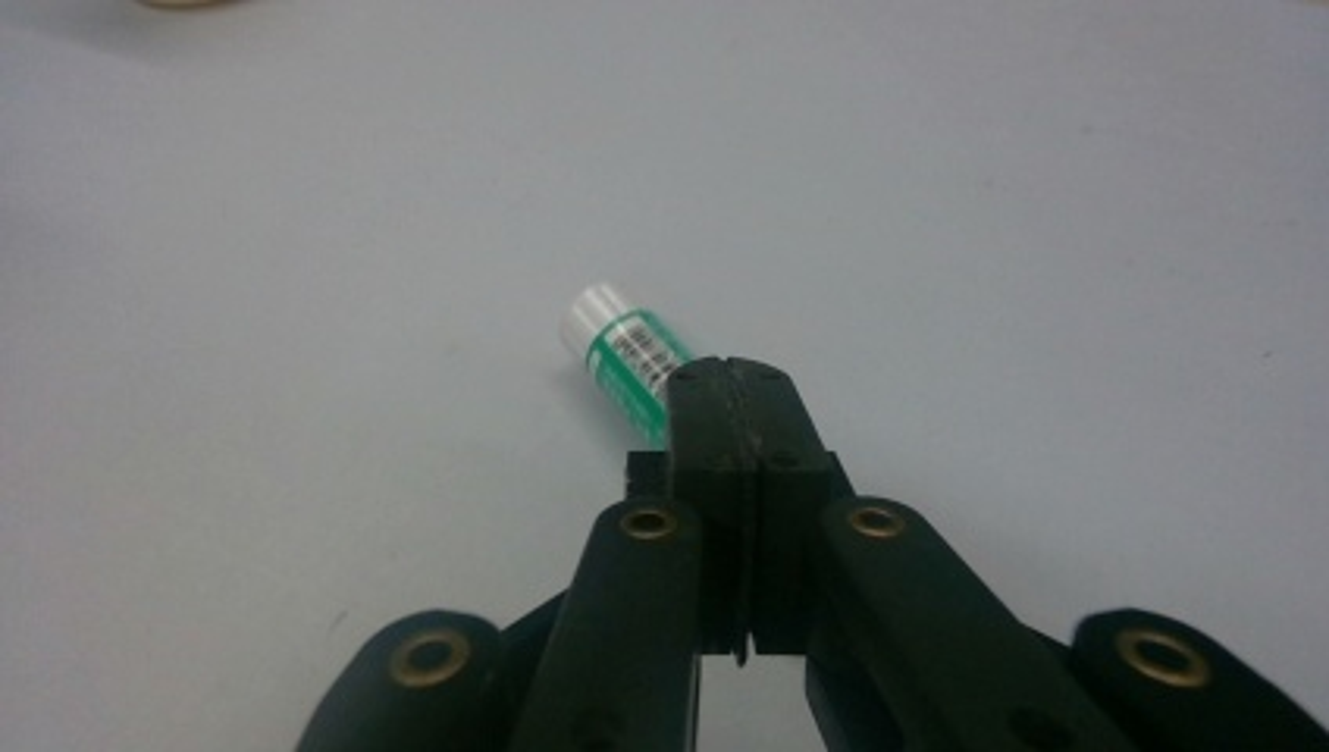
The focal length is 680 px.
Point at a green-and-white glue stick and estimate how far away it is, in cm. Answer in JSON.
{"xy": [615, 333], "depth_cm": 17.4}
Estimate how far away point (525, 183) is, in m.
0.25
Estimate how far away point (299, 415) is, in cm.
19.8
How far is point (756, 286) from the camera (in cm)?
21.6
